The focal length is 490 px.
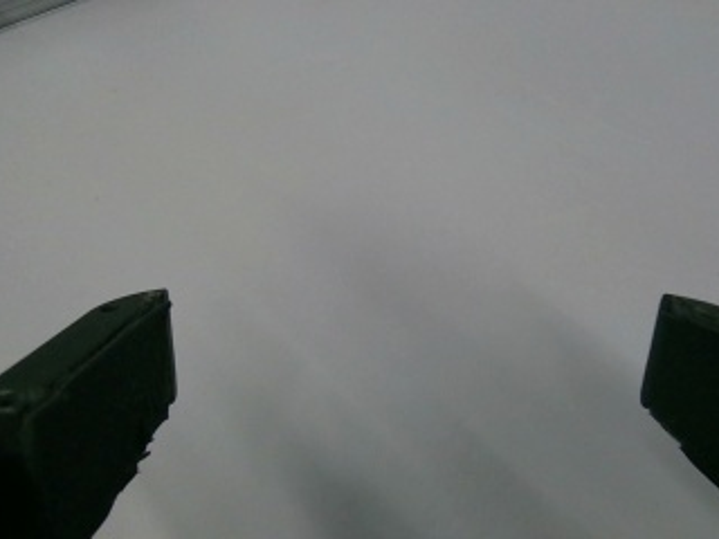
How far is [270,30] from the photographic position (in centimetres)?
26.2

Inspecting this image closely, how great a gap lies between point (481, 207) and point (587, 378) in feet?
0.23

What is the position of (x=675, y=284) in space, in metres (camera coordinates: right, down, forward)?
(0.102, 0.005, 0.158)

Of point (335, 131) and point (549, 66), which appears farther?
point (549, 66)

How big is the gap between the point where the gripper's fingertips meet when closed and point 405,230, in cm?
6.7

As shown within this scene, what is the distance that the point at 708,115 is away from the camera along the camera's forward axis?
0.676 feet

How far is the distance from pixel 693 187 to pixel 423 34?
0.485ft

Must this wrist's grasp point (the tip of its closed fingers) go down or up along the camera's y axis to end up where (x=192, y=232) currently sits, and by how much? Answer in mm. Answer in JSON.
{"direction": "up", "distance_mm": 20}

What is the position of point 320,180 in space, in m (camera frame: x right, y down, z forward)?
(-0.016, -0.035, 0.192)

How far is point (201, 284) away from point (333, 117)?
97 millimetres

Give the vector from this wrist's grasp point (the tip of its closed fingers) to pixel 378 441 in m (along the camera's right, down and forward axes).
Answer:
(-0.004, 0.040, 0.020)

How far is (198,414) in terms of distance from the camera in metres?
0.14

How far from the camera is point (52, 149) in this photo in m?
0.21

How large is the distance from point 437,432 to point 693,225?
12.0 centimetres

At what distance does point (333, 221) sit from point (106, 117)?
0.13 meters

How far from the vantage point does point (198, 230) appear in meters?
0.18

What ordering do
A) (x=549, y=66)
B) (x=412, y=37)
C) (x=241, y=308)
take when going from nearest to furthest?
(x=241, y=308)
(x=549, y=66)
(x=412, y=37)

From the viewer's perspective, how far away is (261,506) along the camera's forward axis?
124 mm

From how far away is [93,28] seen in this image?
0.27 meters

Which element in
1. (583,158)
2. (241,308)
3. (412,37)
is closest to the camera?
(241,308)

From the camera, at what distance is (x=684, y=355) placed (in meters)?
0.08

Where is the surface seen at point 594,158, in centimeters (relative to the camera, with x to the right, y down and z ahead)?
(9.3, -4.4, 19.4)

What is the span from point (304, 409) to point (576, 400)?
76 millimetres

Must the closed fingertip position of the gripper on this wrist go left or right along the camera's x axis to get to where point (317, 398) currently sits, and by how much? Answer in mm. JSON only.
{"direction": "left", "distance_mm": 21}

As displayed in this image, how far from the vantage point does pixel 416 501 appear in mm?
123

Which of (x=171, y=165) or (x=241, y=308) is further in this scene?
(x=171, y=165)

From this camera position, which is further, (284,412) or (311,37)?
(311,37)
